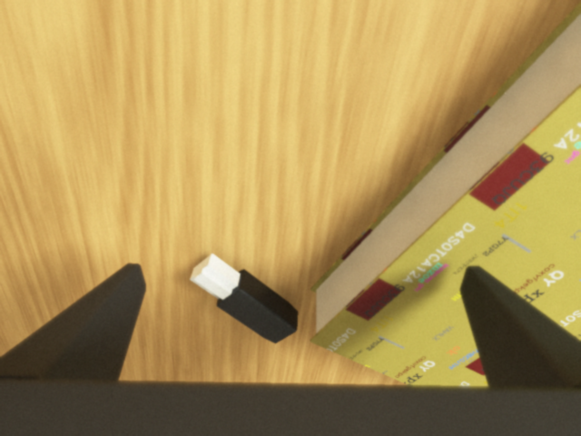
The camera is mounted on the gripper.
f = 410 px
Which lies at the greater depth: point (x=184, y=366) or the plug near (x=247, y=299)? point (x=184, y=366)
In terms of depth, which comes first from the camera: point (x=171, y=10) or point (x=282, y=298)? point (x=171, y=10)
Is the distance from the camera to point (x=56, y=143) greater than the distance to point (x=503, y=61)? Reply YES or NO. YES
